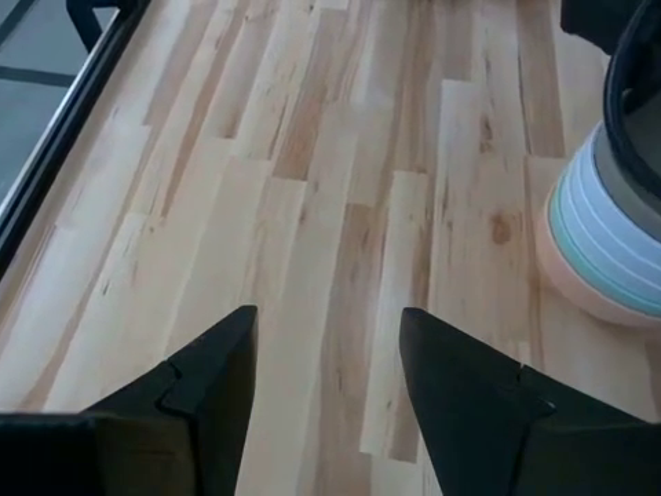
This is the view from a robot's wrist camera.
**Question:** what is distance of the dark frame rail at column 17, row 219 to the camera
**Answer:** Approximately 431 mm

**Question:** Tell me how far into the scene the spot at column 364, row 116 sits, measured from the camera.
**Answer:** Approximately 515 mm

**Question:** Check: the spot at column 232, row 254 nearer than 600 mm to camera? (yes/no)
**Answer:** Yes

